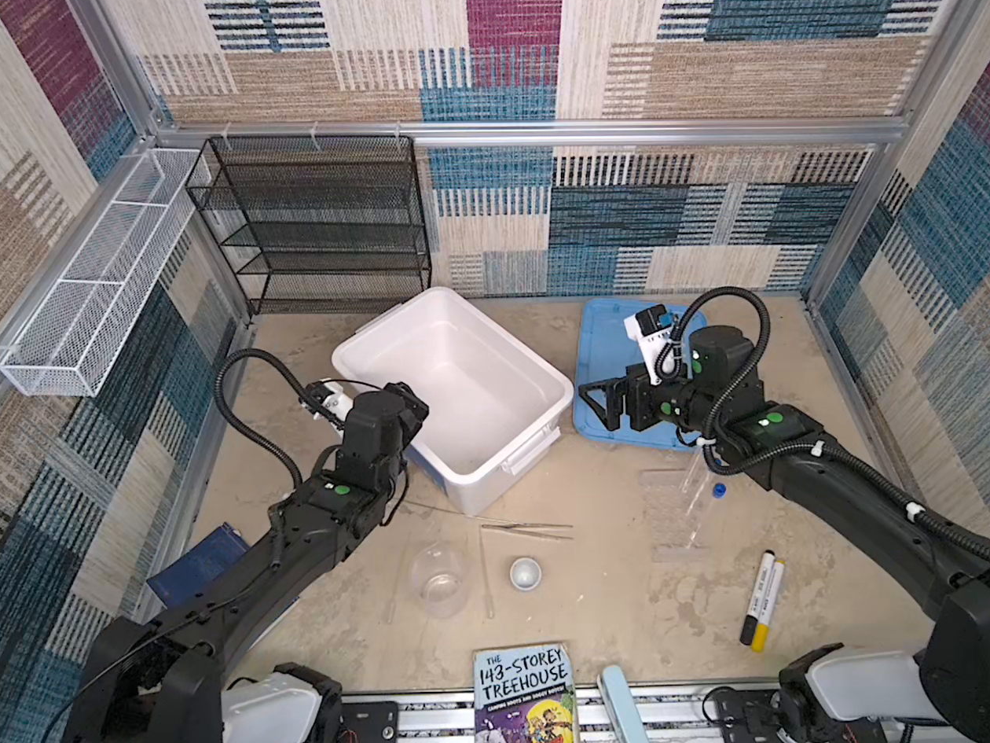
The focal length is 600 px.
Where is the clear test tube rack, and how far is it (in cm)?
(679, 527), 90.9 cm
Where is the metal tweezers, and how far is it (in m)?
(532, 528), 0.918 m
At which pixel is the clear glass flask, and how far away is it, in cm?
(441, 578), 88.5 cm
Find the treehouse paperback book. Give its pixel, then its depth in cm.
(522, 684), 75.8 cm
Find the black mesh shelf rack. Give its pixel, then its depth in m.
(283, 210), 1.106 m
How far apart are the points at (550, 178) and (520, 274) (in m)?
0.221
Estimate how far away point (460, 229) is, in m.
1.159
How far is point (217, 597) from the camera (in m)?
0.467
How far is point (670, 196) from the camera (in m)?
1.112
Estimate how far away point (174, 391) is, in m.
1.012
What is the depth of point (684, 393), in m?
0.701
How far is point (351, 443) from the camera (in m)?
0.638
